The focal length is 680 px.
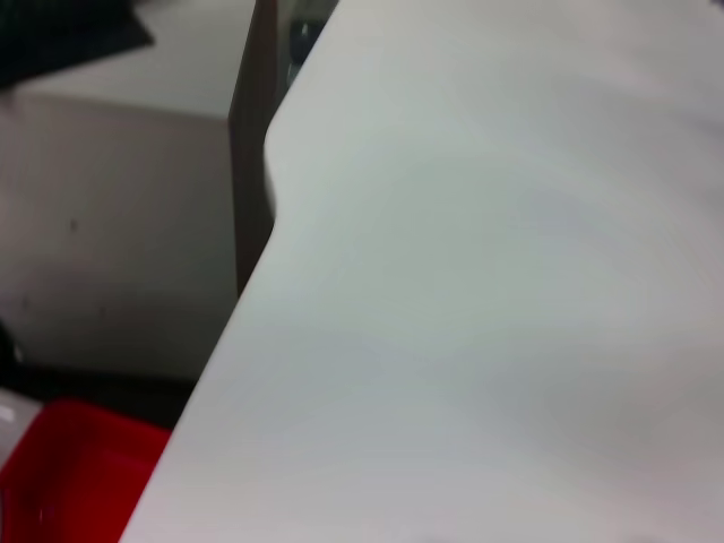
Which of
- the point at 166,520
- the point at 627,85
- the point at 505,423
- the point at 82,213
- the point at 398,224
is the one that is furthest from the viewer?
the point at 82,213

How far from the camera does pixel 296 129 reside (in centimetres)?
33.2

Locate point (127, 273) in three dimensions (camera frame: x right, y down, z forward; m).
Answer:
(-0.311, -0.001, 0.889)

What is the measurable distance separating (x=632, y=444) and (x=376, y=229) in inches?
5.27

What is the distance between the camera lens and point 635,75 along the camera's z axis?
1.243 ft

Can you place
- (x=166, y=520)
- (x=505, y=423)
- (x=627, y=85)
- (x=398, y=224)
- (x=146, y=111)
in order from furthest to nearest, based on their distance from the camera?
(x=146, y=111)
(x=627, y=85)
(x=398, y=224)
(x=505, y=423)
(x=166, y=520)

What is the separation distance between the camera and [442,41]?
378 mm

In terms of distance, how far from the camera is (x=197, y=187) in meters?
0.770

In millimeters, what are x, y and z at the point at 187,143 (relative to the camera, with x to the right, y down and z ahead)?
(-190, -138, 724)

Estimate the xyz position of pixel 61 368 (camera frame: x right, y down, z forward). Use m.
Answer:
(-0.474, 0.146, 1.070)

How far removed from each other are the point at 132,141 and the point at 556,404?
594mm

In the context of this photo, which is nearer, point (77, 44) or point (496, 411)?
point (496, 411)

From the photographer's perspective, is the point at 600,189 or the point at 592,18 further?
the point at 592,18

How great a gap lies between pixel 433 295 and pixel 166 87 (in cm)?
52.5

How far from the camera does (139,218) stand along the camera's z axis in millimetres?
811

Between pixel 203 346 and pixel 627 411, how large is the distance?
826 mm

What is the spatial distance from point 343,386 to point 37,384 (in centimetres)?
96.5

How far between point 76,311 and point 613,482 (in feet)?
2.837

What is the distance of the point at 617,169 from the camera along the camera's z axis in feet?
1.098

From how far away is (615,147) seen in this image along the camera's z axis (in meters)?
0.344

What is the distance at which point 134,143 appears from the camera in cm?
72.7

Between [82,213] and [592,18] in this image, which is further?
[82,213]

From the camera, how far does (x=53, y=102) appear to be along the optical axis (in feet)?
2.281
